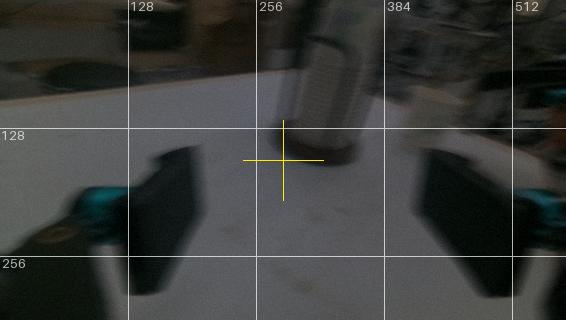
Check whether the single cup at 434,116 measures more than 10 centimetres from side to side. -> no
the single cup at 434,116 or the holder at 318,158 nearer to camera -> the holder
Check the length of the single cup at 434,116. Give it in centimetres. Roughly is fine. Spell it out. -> ten centimetres
